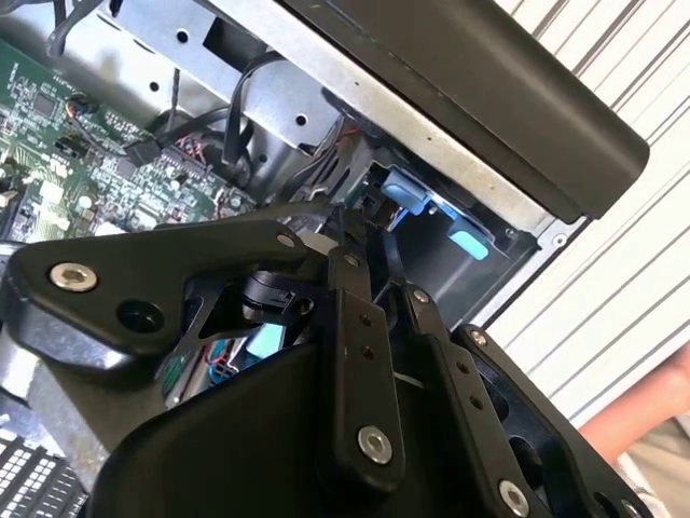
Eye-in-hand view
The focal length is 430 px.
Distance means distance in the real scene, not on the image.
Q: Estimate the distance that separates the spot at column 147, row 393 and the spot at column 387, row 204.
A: 4.5 inches.
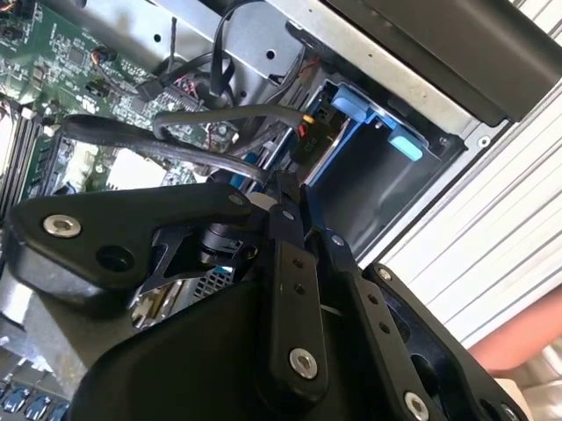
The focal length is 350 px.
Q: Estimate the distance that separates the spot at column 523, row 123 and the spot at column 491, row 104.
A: 8.4 inches.
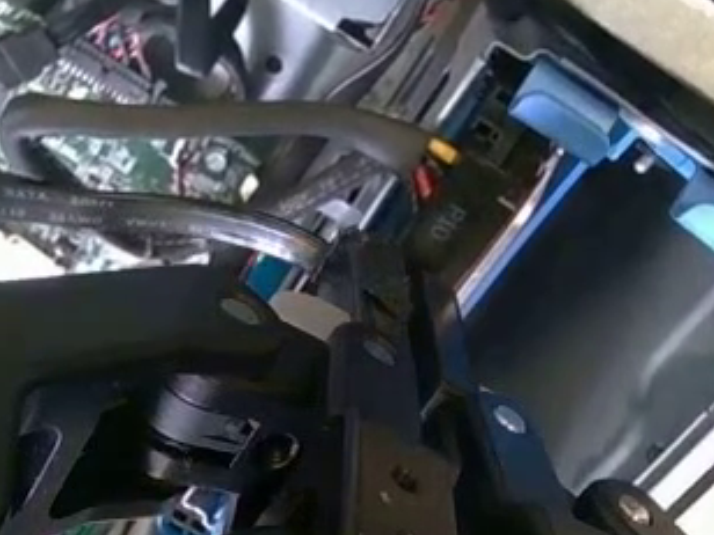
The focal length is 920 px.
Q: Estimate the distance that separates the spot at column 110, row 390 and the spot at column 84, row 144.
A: 8.7 inches.
